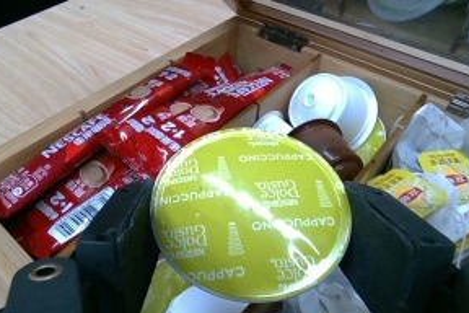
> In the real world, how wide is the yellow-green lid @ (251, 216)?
4.7 cm
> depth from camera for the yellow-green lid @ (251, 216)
8.1 cm
